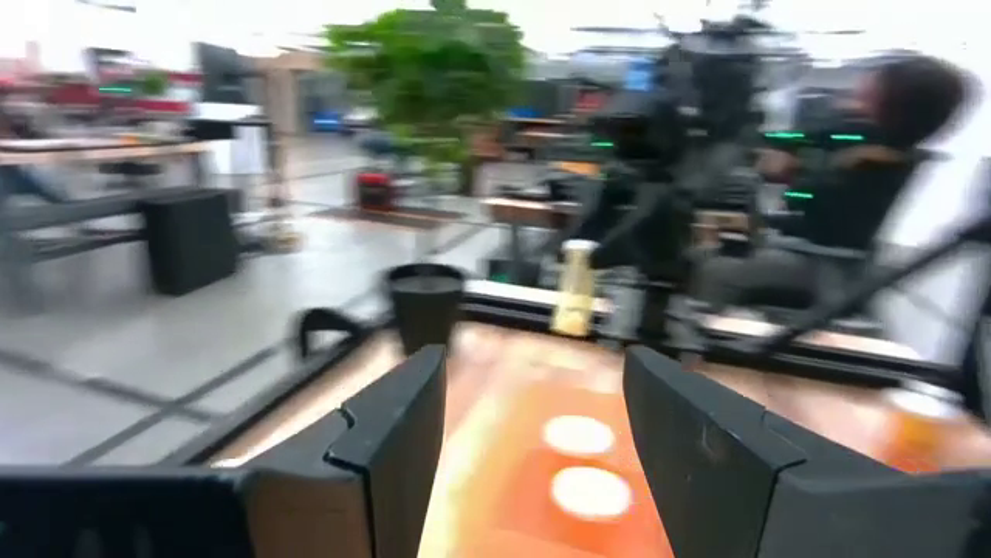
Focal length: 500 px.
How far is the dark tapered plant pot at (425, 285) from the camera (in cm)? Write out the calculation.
Real size ≈ 9.0 cm
Edge pixels: (393, 313), (464, 294)
Apparent size = sqrt((464 - 393)^2 + (313 - 294)^2) = 73 px
Distance = focal length * real size / apparent size = 500 * 9.0 / 73 = 61.6 cm
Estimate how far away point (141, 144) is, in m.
3.17
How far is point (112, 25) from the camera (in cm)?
384.4
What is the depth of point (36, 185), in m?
2.98
